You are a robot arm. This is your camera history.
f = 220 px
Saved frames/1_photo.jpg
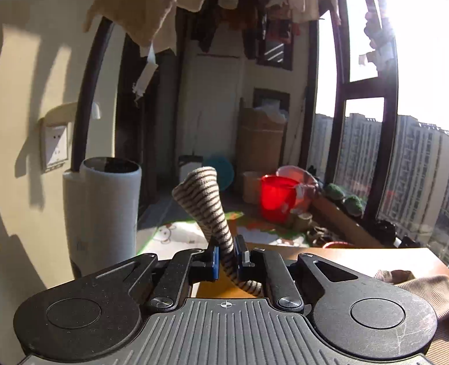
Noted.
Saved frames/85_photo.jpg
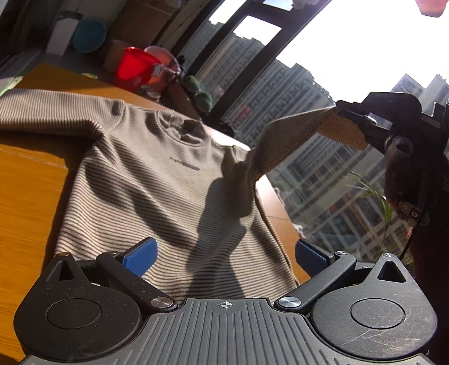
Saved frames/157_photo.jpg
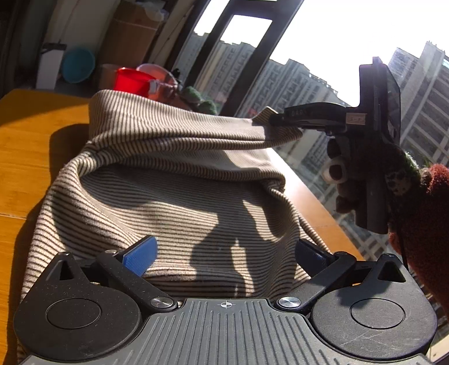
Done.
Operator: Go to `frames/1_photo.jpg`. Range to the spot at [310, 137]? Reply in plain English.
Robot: It's 237 centimetres away.
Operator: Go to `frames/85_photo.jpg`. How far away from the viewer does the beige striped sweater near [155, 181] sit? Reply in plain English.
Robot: It's roughly 26 centimetres from the lens.
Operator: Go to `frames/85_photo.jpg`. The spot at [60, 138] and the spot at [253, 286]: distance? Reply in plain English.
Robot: Close to 30 centimetres.
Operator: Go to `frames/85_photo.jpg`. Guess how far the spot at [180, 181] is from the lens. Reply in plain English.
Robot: Roughly 30 centimetres.
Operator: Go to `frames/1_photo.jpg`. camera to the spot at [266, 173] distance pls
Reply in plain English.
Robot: I'd estimate 228 centimetres.
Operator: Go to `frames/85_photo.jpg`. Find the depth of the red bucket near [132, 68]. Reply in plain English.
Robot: The depth is 136 centimetres.
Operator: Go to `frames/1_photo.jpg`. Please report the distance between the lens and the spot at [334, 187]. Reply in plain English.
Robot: Roughly 175 centimetres from the viewpoint.
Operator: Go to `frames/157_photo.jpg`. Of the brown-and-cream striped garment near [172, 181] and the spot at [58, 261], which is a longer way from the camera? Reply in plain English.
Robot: The farther one is the brown-and-cream striped garment near [172, 181].
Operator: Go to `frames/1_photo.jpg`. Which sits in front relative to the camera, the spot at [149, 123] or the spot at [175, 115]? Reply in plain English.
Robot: Going with the spot at [149, 123].
